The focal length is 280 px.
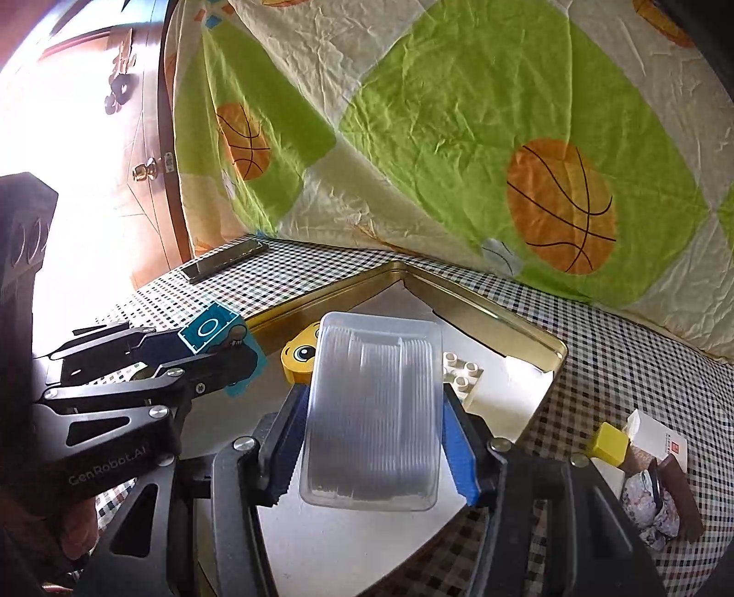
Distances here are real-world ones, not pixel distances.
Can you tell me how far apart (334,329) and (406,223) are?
0.32 metres

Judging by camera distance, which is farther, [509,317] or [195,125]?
[195,125]

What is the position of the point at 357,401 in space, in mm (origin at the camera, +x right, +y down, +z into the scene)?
(-5, 32, 103)

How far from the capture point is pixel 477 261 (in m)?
0.38

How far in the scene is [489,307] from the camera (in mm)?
235

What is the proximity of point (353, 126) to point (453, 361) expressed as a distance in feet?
1.10

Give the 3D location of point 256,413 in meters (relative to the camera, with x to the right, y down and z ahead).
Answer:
(-0.085, 0.072, 0.189)

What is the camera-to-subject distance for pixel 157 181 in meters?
0.52

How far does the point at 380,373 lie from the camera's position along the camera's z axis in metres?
0.11

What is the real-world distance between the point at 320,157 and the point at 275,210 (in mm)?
125

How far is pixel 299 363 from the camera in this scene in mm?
192

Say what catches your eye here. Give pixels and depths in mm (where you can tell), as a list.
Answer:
- clear box (371,413)
- white brick (461,374): 173 mm
- white carton (664,443)
- foil wrapper (647,500)
- brown bar (678,495)
- yellow block (610,443)

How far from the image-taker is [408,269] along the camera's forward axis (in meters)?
0.29

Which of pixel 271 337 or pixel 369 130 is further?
pixel 369 130

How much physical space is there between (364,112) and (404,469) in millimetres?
388

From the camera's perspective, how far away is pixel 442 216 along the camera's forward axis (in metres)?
0.35

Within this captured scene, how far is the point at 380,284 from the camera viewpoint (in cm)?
29.8
